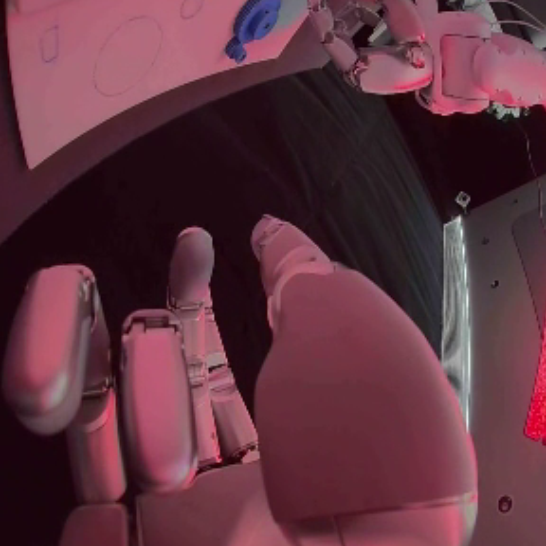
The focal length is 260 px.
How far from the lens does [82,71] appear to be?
136 millimetres

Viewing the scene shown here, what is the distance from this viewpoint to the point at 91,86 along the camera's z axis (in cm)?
15.5

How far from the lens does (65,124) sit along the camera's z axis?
0.16 m

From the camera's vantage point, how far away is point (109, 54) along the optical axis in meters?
0.15

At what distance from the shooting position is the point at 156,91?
0.24 metres

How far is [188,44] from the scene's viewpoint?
22.1 cm
